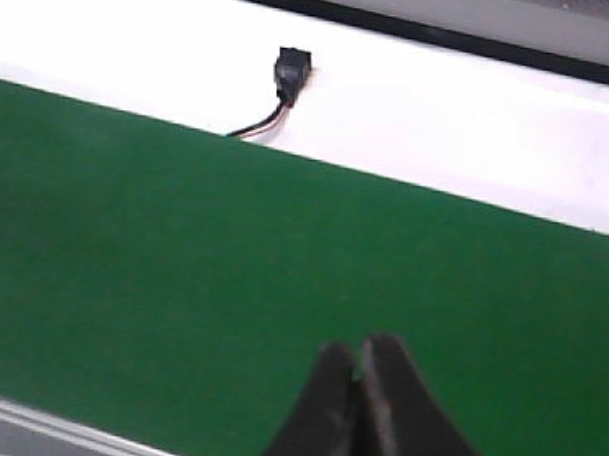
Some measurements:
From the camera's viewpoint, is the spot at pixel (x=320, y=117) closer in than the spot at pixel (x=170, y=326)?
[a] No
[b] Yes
a
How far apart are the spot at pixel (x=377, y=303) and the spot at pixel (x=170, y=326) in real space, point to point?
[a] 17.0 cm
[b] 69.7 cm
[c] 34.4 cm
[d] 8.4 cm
d
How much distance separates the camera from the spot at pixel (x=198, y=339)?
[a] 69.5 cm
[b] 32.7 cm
b
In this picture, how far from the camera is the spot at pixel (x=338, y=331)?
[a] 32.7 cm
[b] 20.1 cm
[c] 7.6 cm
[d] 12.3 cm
a
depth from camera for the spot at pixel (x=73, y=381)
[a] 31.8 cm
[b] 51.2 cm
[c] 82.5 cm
a
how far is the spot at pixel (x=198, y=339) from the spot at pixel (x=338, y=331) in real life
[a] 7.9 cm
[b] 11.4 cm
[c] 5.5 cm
c
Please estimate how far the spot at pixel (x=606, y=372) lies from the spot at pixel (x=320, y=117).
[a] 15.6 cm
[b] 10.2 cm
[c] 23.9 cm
c
